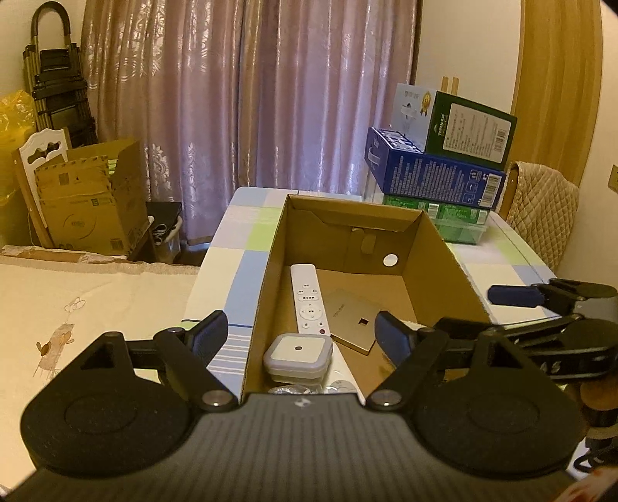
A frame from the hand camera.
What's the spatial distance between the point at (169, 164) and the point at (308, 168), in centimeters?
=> Roughly 80.3 centimeters in a straight line.
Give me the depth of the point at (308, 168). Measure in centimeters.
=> About 156.1 centimeters from the camera.
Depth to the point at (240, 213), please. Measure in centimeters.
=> The depth is 61.8 centimeters.
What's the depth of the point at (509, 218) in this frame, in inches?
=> Around 28.5 inches.
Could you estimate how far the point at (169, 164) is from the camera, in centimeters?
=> 150.2 centimeters.
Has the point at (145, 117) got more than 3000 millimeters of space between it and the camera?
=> nope
